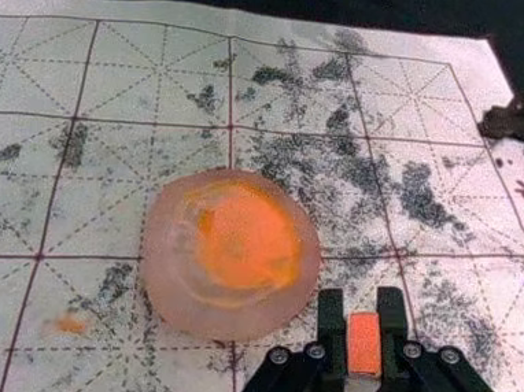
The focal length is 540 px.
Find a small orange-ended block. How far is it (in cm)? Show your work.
Position in the image: (362, 326)
Edge pixels: (364, 313), (364, 374)
Span in pixels = 374 - 313 = 61 px
True span ~ 1.6 cm
Depth = focal length * true span / span in pixels = 540 * 1.6 / 61 = 14.2 cm
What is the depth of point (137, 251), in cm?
29.3
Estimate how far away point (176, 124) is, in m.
0.361
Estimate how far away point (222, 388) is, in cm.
25.4
